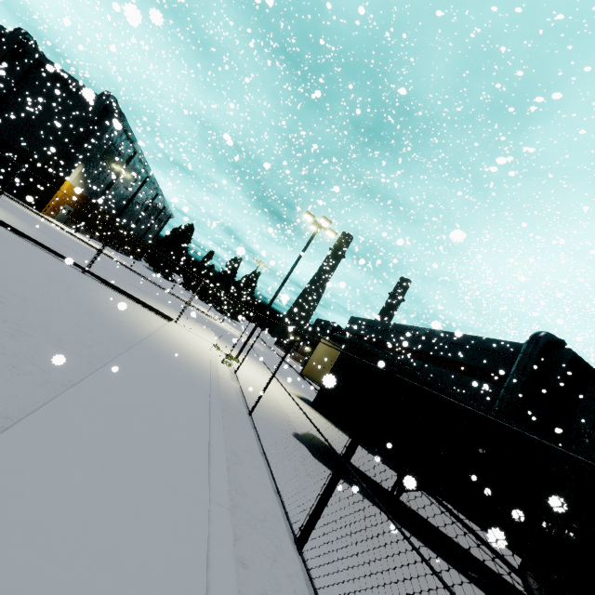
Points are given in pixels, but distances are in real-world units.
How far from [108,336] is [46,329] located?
2.04 metres

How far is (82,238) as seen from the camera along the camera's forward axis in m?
35.7

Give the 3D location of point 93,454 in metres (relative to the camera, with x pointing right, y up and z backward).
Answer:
(-2.52, -1.94, -3.68)

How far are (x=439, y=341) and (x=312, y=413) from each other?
17247 millimetres

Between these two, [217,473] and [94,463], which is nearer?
[94,463]

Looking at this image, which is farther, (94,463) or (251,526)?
(251,526)

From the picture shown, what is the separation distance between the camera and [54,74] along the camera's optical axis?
117 ft

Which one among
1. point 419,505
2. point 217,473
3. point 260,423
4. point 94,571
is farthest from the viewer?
point 419,505

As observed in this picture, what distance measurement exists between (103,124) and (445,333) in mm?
46039

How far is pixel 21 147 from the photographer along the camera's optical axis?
34875 mm

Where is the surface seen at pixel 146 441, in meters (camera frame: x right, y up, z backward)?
(-2.32, -2.20, -4.57)

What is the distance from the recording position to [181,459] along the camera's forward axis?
464 cm

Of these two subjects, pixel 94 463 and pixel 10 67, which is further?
pixel 10 67

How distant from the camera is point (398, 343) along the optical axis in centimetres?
3341

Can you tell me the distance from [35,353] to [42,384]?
1.13 m

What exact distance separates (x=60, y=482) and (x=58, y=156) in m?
44.1

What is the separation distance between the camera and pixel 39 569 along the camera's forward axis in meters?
2.24

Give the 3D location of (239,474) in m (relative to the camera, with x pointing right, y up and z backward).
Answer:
(-1.09, -3.31, -5.56)

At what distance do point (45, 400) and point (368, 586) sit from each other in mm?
5841

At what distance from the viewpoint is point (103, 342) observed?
7.93 metres

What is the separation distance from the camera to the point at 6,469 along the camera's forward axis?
2.83 metres

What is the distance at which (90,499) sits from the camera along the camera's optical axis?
3041 mm

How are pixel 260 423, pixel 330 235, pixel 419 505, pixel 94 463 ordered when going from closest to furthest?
pixel 94 463, pixel 260 423, pixel 419 505, pixel 330 235
